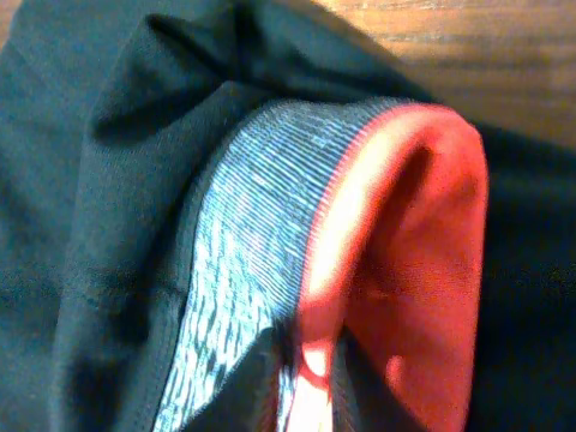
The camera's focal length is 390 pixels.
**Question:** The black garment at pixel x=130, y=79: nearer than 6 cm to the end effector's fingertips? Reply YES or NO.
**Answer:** NO

